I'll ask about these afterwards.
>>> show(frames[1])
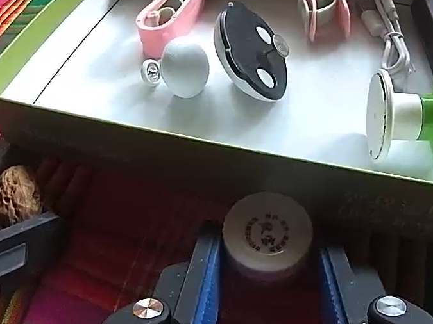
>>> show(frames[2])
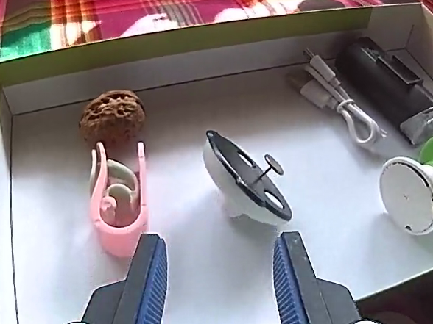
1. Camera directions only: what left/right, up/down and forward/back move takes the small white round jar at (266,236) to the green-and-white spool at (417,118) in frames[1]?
51 mm to the right, 35 mm up and 17 mm forward
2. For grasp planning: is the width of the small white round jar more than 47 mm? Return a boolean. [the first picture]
False
